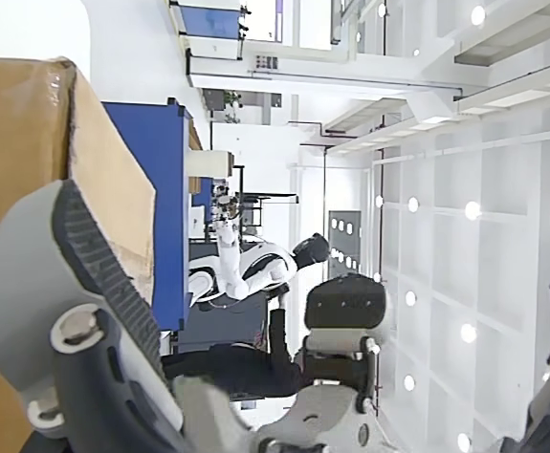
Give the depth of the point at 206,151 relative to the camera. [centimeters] The camera is 130.3 cm from the point at 206,151.
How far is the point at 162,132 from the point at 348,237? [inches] It's about 315.8 in.
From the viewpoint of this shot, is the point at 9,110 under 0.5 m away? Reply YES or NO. YES
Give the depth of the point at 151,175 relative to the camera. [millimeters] About 1276 mm.
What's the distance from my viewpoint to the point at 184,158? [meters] Maybe 1.287 m.
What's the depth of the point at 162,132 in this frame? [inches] Estimated at 49.8 in.
